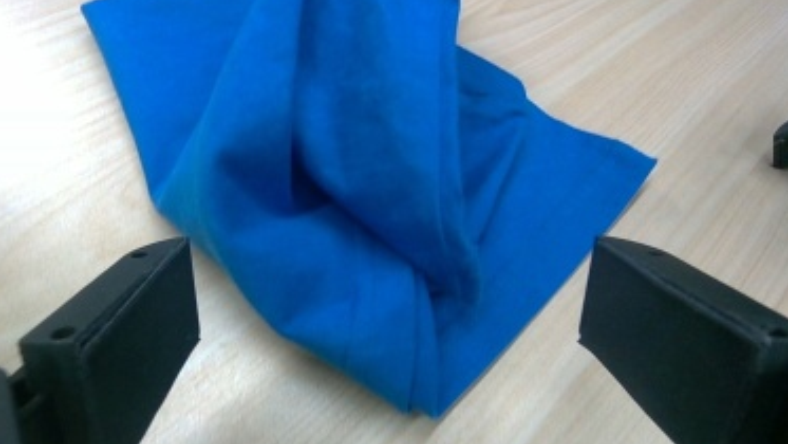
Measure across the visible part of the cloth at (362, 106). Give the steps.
Real size ≈ 10.7 cm
Opposite edges: (216, 258), (460, 6)
Size in the image = sqrt((460 - 216)^2 + (258 - 6)^2) = 351 px
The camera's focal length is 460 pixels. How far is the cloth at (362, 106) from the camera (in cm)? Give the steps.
Depth = focal length * real size / size in the image = 460 * 10.7 / 351 = 14.0 cm
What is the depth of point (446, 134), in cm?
12.9
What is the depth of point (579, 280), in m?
0.169
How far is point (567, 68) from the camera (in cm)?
23.8
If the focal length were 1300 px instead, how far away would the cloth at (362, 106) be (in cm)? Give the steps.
Depth = focal length * real size / size in the image = 1300 * 10.7 / 351 = 39.6 cm
